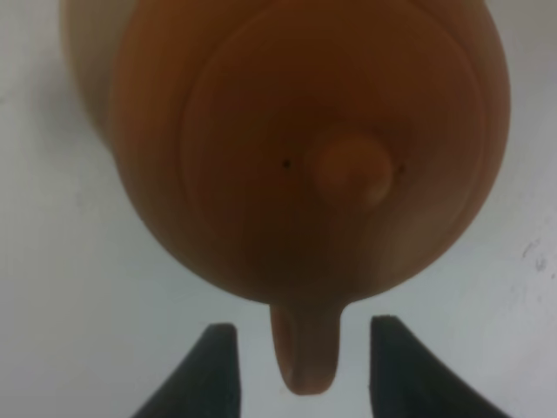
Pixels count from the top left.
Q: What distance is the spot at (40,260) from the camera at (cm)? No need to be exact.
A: Along the camera's viewing axis, the spot at (40,260) is 16 cm out.
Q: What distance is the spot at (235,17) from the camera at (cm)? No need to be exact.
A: Along the camera's viewing axis, the spot at (235,17) is 8 cm out.
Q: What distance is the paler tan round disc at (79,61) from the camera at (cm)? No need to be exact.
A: Along the camera's viewing axis, the paler tan round disc at (79,61) is 13 cm out.
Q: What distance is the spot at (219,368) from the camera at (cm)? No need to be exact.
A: Along the camera's viewing axis, the spot at (219,368) is 10 cm out.
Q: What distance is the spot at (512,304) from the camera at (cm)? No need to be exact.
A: Along the camera's viewing axis, the spot at (512,304) is 21 cm out.
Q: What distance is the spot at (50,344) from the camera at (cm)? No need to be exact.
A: Along the camera's viewing axis, the spot at (50,344) is 18 cm out.
